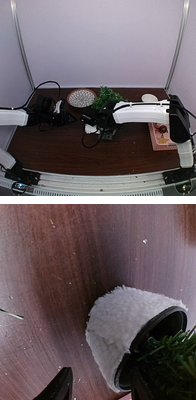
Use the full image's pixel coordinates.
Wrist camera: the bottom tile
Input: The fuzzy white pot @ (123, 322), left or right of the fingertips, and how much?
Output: right 0.016 m
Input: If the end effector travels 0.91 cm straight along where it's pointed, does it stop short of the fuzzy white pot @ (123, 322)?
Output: yes
